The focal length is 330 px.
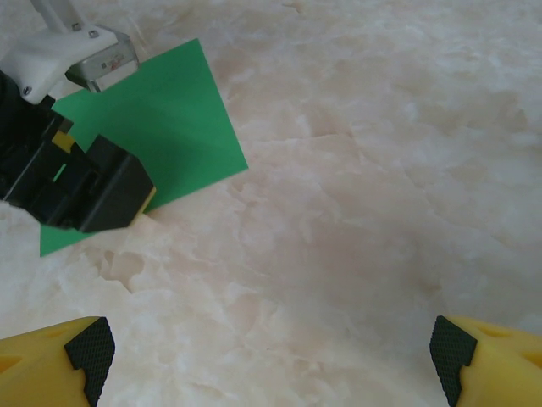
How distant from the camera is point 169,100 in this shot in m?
0.330

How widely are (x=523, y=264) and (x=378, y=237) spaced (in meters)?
0.085

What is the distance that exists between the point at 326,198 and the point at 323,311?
0.265ft

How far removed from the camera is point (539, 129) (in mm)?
235

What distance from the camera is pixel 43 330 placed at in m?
0.081

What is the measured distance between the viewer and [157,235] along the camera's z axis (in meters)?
0.263

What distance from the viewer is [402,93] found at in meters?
0.274

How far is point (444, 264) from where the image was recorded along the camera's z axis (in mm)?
209

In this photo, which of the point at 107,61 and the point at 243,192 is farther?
the point at 243,192

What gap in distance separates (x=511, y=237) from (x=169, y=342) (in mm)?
232

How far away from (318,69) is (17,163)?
0.805ft

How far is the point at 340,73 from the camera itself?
299 millimetres

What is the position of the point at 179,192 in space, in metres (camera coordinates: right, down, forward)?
(-0.076, -0.012, 0.277)

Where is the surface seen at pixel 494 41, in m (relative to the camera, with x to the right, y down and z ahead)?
(0.189, -0.139, 0.278)

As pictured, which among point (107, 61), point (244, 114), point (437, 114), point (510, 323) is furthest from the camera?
point (244, 114)

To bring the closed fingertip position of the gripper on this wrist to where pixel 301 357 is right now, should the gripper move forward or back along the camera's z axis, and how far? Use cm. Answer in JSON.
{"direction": "forward", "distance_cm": 10.9}

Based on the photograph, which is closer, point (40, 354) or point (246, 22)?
point (40, 354)

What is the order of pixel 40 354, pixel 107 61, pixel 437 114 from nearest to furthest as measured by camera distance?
pixel 40 354 → pixel 107 61 → pixel 437 114

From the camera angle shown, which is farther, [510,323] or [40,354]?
[510,323]

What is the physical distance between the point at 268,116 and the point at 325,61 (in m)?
0.079

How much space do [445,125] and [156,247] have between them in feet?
0.793

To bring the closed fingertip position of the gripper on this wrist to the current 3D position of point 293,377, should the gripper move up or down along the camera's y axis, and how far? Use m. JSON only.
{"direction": "down", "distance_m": 0.067}

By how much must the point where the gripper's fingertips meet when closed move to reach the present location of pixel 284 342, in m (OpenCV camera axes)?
(0.008, 0.050, 0.115)

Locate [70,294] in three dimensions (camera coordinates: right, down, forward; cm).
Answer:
(-15.5, 6.8, 25.5)

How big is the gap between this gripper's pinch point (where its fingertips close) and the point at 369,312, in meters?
0.131

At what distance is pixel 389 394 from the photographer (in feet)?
0.606

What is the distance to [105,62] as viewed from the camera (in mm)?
220
